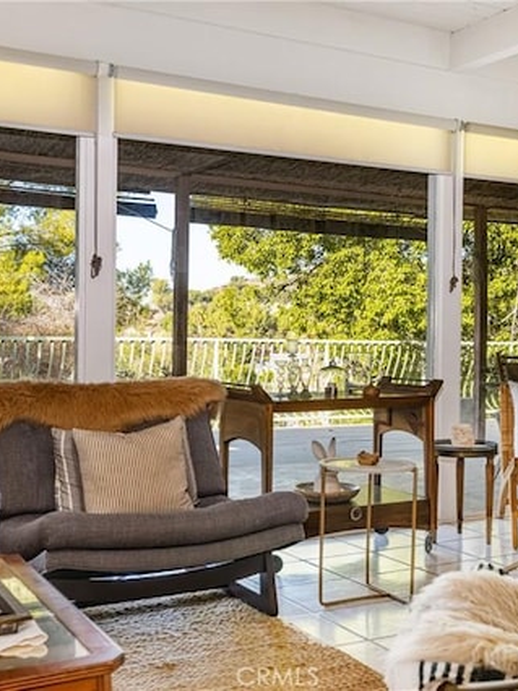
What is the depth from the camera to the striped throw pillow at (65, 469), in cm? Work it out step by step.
Opposite edges: (66, 429), (69, 511)
Real span across the line of sight ≈ 31.4 cm
Apparent span = √((69 - 66)² + (511 - 429)²) = 82 px
Focal length ≈ 900 px
Depth = focal length · real span / apparent span = 900 · 31.4 / 82 = 344.6 cm
